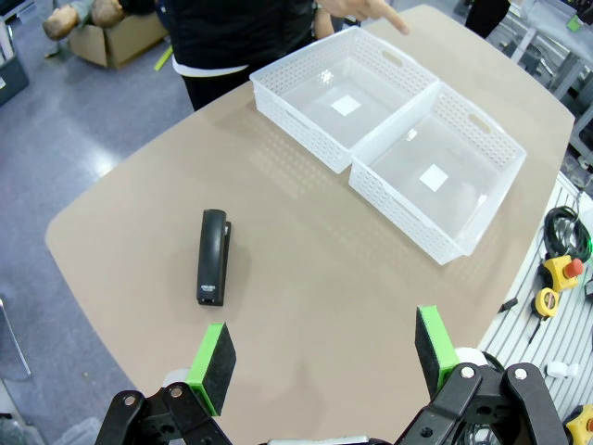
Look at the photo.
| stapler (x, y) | (214, 257) |
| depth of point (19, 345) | 111 cm |
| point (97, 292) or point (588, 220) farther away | point (588, 220) |
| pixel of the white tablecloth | can't see any white tablecloth |
